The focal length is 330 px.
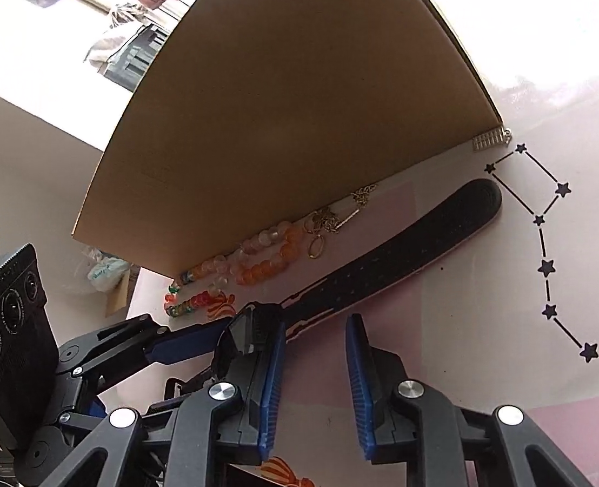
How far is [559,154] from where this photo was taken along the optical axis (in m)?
0.082

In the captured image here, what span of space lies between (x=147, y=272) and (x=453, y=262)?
1.180ft

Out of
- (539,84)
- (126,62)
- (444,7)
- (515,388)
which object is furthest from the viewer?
(126,62)

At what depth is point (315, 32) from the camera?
0.257ft

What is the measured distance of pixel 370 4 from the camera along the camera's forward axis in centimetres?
6.9

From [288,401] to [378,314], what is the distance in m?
0.058

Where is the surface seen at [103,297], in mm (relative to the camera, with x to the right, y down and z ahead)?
(-903, 243, 1322)

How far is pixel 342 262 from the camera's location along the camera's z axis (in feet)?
0.456

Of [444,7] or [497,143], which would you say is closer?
[497,143]

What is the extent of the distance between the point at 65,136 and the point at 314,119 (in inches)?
44.21

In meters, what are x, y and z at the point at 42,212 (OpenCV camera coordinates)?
(-1.181, -0.150, 1.184)

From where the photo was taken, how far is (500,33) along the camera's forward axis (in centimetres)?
11.5

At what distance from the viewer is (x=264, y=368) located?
84 millimetres

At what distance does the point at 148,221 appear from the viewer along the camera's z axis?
17.9 cm

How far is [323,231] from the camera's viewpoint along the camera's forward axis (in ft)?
0.509

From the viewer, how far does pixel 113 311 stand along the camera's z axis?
1177 mm

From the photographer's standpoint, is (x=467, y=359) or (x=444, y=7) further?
(x=444, y=7)

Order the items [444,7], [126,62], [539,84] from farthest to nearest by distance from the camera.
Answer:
[126,62] > [444,7] > [539,84]

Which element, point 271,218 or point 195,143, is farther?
point 271,218

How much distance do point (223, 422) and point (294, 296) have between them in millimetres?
89

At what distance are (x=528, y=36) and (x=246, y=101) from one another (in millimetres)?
130

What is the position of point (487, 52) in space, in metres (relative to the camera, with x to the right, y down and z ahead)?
(0.086, -0.090, 0.118)

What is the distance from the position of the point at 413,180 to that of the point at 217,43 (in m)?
0.089
